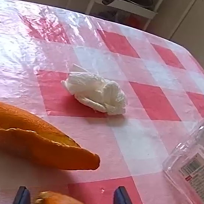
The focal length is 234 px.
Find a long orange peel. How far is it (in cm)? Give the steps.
Location: (30, 137)
Edges: (25, 159), (43, 119)
Size in pixels = √((43 - 25)² + (159 - 119)²) = 44 px
True size ≈ 2.6 cm
Distance from the camera = focal length × true size / size in pixels = 234 × 2.6 / 44 = 13.8 cm
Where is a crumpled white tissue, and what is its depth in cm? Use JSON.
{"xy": [95, 93], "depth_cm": 19.2}
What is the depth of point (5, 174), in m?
0.13
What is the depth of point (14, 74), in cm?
18.9
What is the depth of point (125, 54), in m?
0.29
